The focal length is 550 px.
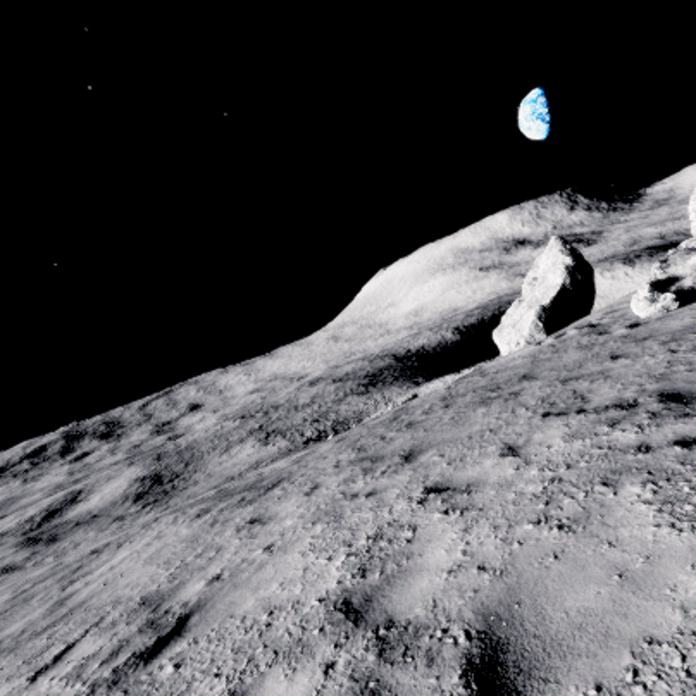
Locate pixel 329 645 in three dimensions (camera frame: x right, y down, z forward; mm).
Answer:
(-108, 2095, 4150)

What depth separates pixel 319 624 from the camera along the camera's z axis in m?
4.56

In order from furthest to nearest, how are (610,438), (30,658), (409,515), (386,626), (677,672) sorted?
1. (30,658)
2. (409,515)
3. (610,438)
4. (386,626)
5. (677,672)

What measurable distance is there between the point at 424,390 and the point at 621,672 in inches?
3064

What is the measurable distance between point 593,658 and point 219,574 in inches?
217

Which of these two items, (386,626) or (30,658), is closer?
(386,626)

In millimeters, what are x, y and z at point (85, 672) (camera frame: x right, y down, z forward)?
(-2614, 3237, 6082)

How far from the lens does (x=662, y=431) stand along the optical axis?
5.07m

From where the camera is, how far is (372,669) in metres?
3.58

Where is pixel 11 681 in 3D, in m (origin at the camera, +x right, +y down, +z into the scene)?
(-3.81, 3.77, 6.97)

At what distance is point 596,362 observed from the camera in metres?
9.81

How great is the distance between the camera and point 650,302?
12060mm

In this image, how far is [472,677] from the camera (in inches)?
119

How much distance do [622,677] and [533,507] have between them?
2256 millimetres

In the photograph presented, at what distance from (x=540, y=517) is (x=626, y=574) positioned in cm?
126

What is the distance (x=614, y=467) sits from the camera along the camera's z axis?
477 cm

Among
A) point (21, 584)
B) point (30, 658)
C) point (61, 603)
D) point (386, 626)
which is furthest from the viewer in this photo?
point (21, 584)

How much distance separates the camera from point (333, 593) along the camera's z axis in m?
5.02

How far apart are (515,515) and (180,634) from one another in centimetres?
356

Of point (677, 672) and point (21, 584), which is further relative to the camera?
point (21, 584)

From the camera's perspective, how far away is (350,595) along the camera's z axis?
4.81 metres

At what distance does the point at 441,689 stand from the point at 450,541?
184 centimetres

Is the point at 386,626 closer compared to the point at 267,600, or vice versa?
the point at 386,626
